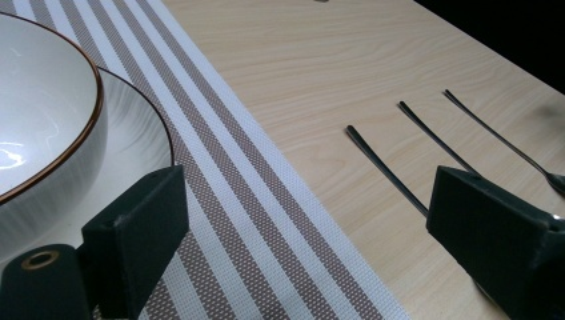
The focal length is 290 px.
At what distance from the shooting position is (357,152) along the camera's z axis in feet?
0.796

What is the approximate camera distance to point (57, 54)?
12.7cm

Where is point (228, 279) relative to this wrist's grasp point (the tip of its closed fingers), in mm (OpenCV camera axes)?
(-38, 56, 39)

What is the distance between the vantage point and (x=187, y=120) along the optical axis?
0.218 metres

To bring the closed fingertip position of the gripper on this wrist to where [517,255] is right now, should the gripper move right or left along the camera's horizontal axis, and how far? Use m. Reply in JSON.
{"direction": "right", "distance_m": 0.044}

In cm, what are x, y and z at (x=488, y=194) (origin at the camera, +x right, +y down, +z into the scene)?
(5.3, 0.9, 7.4)

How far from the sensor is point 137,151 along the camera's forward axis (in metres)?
0.174

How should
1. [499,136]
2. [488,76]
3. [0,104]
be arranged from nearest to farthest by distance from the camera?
1. [0,104]
2. [499,136]
3. [488,76]

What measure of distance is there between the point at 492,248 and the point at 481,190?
15mm

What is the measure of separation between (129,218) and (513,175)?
33.6cm

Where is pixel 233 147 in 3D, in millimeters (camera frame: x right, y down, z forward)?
(-36, -9, 212)

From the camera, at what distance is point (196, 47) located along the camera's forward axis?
28.2 centimetres

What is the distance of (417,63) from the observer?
1.276 feet

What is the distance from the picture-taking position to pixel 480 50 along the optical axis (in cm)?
48.3

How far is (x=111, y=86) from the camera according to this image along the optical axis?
0.585ft

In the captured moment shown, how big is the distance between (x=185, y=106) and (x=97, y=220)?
0.179m

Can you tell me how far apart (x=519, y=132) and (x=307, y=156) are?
0.282m

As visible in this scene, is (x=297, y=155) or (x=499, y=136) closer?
(x=297, y=155)

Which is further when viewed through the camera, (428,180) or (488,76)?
(488,76)

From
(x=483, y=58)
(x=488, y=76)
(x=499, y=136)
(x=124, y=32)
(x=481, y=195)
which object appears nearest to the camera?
(x=481, y=195)

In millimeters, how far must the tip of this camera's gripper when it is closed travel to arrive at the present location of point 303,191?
90

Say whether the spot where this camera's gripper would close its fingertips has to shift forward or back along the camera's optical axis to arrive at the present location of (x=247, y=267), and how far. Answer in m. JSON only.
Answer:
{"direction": "forward", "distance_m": 0.046}

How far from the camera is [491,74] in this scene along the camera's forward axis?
42.8 cm

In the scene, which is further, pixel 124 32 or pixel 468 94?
pixel 468 94

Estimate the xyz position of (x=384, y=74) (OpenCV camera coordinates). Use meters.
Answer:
(0.122, -0.103, 0.345)

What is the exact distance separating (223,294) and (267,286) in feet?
0.077
